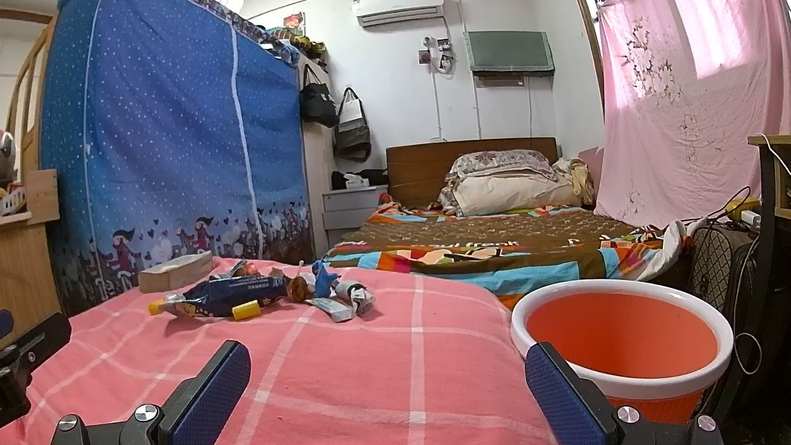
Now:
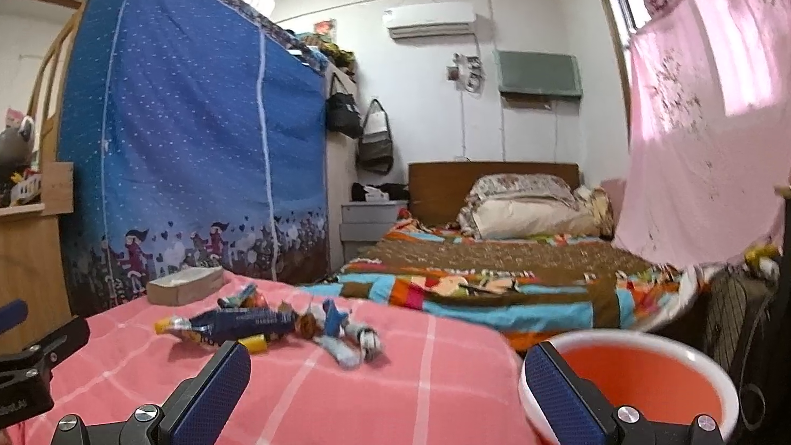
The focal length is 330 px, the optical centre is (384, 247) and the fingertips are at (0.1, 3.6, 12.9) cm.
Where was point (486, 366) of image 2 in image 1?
[476, 312]
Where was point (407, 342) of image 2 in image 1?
[397, 296]
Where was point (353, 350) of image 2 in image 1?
[344, 305]
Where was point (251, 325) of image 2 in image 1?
[244, 291]
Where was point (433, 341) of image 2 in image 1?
[422, 294]
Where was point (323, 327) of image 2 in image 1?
[313, 290]
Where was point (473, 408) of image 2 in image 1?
[468, 346]
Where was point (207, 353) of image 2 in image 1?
[203, 326]
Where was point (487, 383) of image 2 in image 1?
[479, 325]
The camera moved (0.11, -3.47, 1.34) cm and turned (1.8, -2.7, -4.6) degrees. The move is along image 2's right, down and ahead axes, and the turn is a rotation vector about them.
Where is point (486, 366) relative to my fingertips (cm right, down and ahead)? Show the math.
In image 1: (476, 312)
Lens distortion: too large to triangulate
Estimated depth ≈ 31.4 cm
Right of the camera ≈ 10.6 cm
Down from the camera ≈ 12.3 cm
Offset = (right, down, depth) - fingertips = (10.6, 12.3, 31.4) - (0.1, 3.6, 12.9) = (10.5, 8.7, 18.5) cm
If I closed now, would that point be between the fingertips? no
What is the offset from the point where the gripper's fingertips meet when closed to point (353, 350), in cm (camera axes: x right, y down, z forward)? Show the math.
In image 1: (344, 305)
Lens distortion: small
Without the rotation = (344, 305) rotated by (-1.8, 2.7, 4.6) degrees = (355, 313)
Parallax in y = 313 - 350 = -37 px
Pixels from centre = 313 - 247 = 66 px
Depth = (focal length * move down - pixels from centre * move ahead) / parallax = (330 * (-3.47) - 66 * 1.34) / (-37) = (-1145.1 - 88.44) / (-37) = -1233.54 / (-37) = 33.3 cm
Right of the camera ≈ -3.3 cm
Down from the camera ≈ 10.7 cm
Offset = (right, down, depth) - fingertips = (-3.3, 10.7, 33.3) - (0.1, 3.6, 12.9) = (-3.4, 7.1, 20.4) cm
If I closed now, would that point be between the fingertips? no
